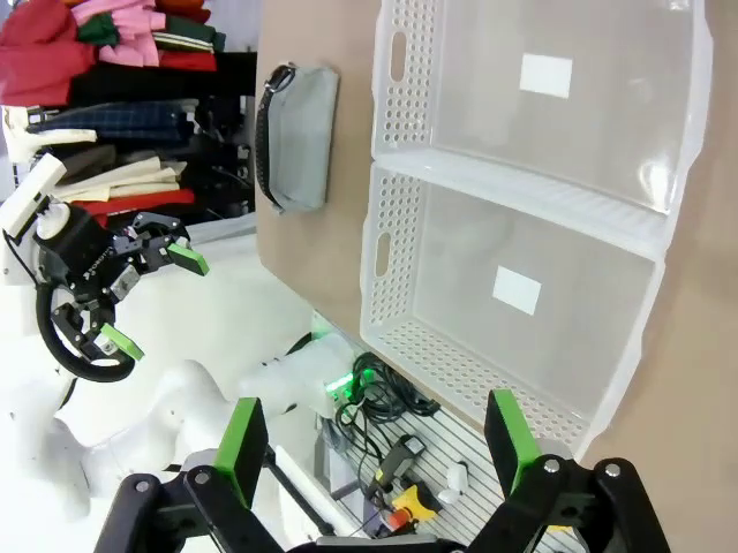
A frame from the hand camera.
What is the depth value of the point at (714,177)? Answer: About 22.8 cm from the camera.
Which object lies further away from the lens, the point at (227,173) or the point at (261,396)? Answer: That's the point at (227,173).
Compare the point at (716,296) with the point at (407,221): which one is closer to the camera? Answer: Pretty sure it's the point at (716,296).
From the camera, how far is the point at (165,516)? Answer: Estimated at 8.6 cm.
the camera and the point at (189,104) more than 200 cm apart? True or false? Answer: false
